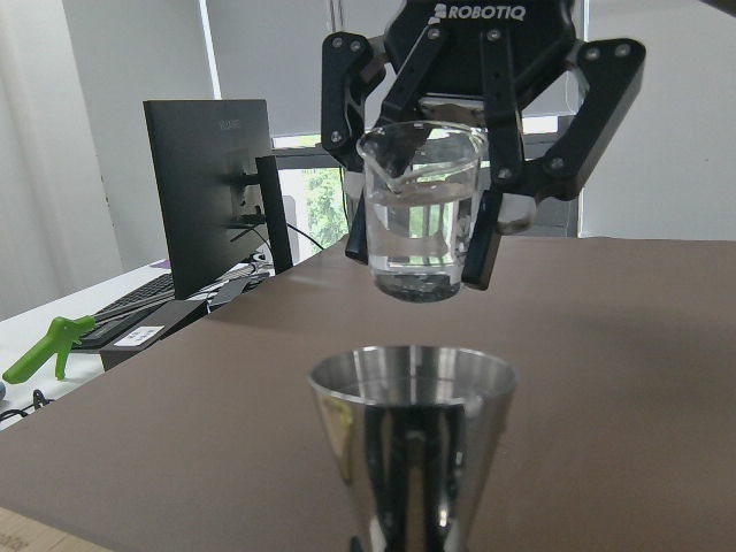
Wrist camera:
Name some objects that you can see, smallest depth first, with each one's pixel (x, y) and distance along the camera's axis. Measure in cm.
- silver metal cup: [413, 432], 15.7 cm
- green spring clamp: [62, 332], 90.0 cm
- black computer monitor: [216, 175], 99.6 cm
- black box: [174, 315], 102.0 cm
- black keyboard: [122, 314], 112.7 cm

